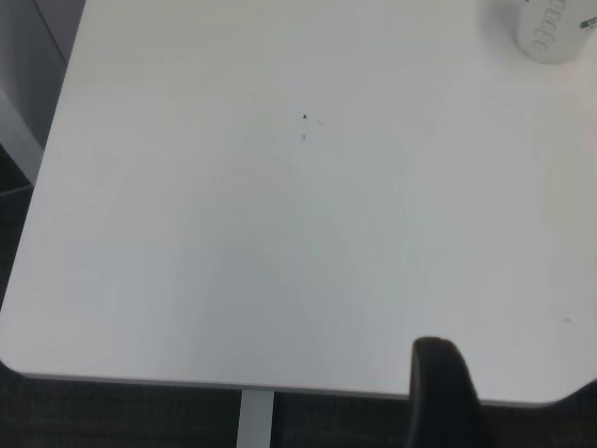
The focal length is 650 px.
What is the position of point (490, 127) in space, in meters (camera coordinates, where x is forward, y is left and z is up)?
(0.571, -0.168, 0.084)

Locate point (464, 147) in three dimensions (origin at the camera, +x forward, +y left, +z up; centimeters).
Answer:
(56.3, -14.3, 6.6)

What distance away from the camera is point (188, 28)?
2.073ft

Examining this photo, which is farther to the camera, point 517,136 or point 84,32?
point 84,32

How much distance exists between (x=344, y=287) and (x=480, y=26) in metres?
0.29

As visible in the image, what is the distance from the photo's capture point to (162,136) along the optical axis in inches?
22.83

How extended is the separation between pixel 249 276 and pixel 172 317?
0.07 metres

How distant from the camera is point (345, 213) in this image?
540 millimetres

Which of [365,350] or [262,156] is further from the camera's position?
[262,156]

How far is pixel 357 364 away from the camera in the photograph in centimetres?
48.4

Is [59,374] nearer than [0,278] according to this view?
Yes

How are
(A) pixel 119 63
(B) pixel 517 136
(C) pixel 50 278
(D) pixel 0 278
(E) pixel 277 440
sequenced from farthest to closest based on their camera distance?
1. (D) pixel 0 278
2. (E) pixel 277 440
3. (A) pixel 119 63
4. (B) pixel 517 136
5. (C) pixel 50 278

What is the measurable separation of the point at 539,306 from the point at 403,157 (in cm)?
16.6

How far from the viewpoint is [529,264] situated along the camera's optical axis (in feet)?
1.69

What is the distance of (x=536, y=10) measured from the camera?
1.837ft

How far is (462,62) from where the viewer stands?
0.60m

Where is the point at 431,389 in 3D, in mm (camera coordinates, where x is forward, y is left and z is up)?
(103, -21, -26)

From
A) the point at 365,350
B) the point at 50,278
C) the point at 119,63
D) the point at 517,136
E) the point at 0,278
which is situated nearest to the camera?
the point at 365,350

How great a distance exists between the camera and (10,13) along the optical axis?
0.72 m

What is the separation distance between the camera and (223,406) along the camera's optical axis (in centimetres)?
121.2

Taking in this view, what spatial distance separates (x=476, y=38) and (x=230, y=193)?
0.27 meters

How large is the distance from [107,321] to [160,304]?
0.137 ft

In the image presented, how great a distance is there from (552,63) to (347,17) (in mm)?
194
